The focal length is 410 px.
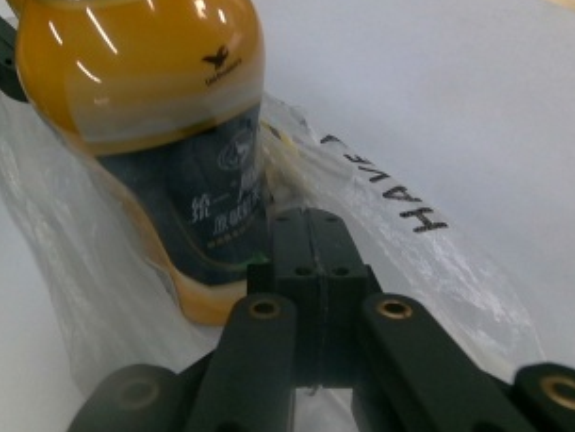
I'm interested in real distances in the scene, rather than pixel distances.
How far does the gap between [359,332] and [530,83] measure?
261 mm

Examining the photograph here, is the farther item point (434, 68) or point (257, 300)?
point (434, 68)

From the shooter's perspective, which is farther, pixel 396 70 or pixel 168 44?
pixel 396 70

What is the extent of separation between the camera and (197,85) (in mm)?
87

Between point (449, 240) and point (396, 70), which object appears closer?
point (449, 240)

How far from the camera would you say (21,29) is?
86mm

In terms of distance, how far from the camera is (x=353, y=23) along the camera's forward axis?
0.315 metres

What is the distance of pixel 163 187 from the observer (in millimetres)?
108

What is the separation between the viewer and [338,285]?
0.079 metres

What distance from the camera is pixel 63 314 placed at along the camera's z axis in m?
0.191

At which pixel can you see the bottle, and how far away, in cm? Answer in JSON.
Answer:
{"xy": [151, 114], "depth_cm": 8.7}

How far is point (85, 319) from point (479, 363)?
174 mm

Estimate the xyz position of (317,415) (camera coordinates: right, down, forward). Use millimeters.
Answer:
(11, 77, 158)

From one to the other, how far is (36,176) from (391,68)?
0.783 ft

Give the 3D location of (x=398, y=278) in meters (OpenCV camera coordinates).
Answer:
(0.051, 0.029, 0.191)

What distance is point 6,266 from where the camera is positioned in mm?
208

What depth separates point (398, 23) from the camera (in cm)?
31.2

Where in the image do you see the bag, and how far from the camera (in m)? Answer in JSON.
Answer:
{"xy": [396, 246], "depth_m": 0.200}
